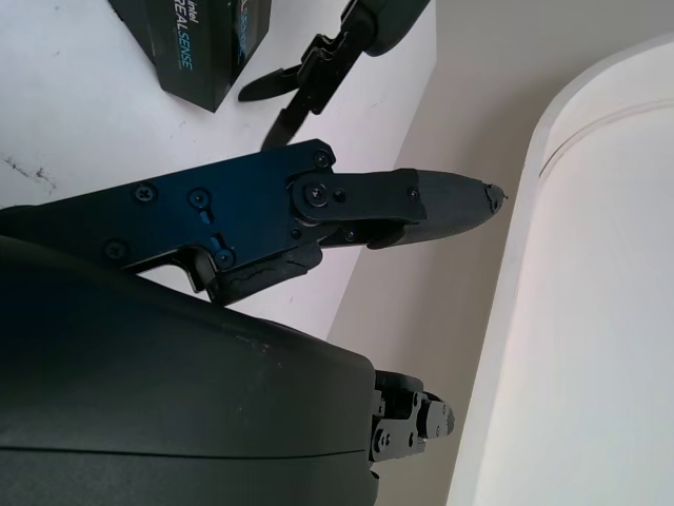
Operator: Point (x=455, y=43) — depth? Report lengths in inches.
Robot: 40.2 in
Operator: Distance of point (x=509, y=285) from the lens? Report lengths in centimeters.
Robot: 65.1 cm
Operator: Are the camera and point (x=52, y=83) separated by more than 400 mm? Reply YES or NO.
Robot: NO
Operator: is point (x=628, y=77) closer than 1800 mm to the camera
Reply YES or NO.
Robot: YES
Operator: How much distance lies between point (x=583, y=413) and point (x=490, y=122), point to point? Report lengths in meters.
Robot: 0.618 m
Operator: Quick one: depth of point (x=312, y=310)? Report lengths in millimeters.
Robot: 710 mm
